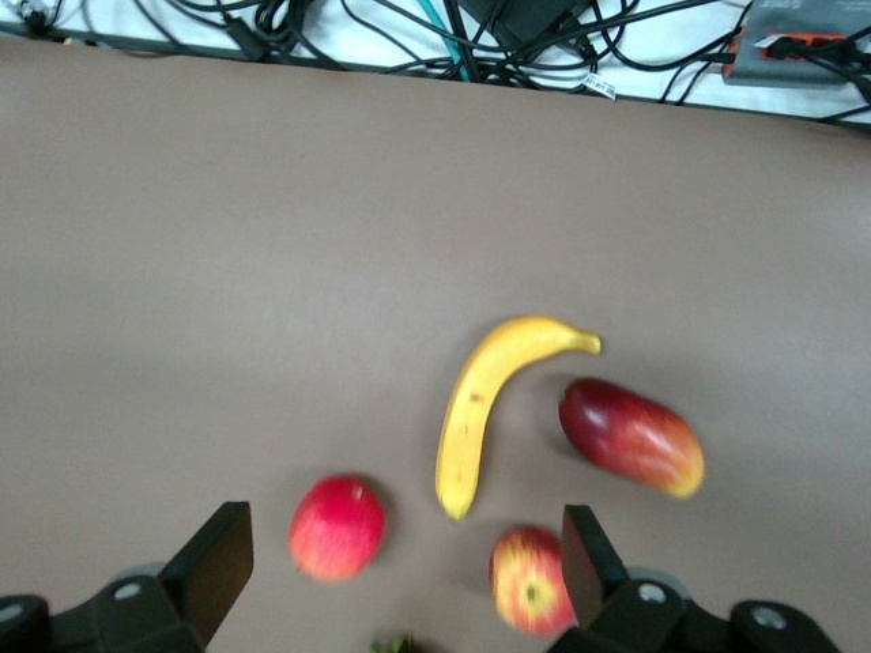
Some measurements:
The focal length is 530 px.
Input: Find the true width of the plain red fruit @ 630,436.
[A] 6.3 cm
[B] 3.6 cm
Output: A
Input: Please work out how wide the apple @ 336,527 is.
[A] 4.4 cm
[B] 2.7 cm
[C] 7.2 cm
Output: C
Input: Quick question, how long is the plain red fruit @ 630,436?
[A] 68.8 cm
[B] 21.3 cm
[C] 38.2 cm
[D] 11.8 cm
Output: D
